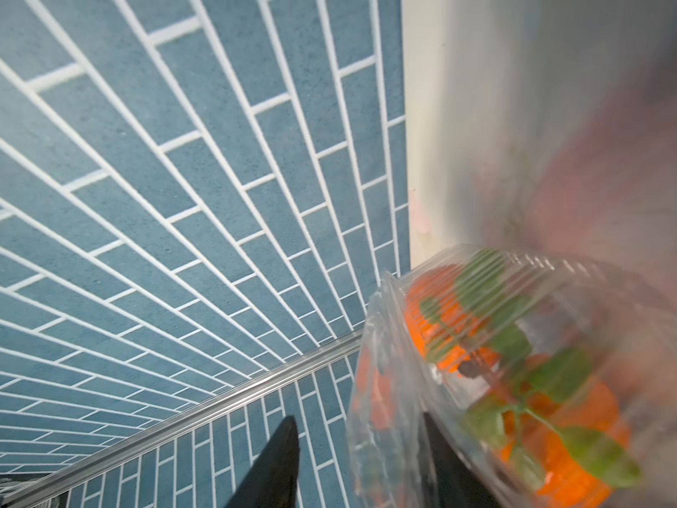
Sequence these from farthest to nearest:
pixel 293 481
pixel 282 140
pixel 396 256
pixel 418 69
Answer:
pixel 396 256 > pixel 282 140 > pixel 418 69 > pixel 293 481

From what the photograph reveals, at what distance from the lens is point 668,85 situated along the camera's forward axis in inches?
3.20

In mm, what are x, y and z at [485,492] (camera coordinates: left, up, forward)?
(-33, -50, 60)

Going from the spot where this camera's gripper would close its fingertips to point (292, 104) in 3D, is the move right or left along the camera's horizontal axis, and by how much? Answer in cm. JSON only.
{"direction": "left", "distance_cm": 4.5}

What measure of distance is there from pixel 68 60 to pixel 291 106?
14.5 centimetres

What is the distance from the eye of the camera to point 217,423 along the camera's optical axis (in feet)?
2.04

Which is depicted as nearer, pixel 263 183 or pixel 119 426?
pixel 263 183

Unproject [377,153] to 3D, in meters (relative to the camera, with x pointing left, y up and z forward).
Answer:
(-0.045, 0.104, 0.321)

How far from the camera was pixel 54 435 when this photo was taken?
1.668 ft

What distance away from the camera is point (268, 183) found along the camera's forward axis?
11.95 inches

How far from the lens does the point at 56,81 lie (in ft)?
0.65

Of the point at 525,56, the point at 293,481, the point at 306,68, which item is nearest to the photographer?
the point at 293,481

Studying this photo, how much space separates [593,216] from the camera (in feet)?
0.39

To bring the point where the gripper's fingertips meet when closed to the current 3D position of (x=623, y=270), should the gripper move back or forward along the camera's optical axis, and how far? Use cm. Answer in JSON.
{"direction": "forward", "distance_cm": 2.0}

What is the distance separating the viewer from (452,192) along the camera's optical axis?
0.24 metres

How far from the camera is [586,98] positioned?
0.346ft

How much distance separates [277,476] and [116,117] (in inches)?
10.16

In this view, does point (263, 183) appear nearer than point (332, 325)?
Yes

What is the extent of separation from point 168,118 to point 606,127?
0.893 ft

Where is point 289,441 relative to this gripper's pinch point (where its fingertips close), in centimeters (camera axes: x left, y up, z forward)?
(1.9, 0.4, -1.3)

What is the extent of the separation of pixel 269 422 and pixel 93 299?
409 mm

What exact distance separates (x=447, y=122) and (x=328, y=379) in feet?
1.80

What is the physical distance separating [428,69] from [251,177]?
0.598 ft

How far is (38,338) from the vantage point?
0.35m

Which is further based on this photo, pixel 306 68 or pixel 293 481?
pixel 306 68

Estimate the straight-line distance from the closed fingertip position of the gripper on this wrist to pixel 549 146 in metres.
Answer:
0.14

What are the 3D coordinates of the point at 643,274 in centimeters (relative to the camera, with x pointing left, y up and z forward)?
(-12.0, -0.7, 10.7)
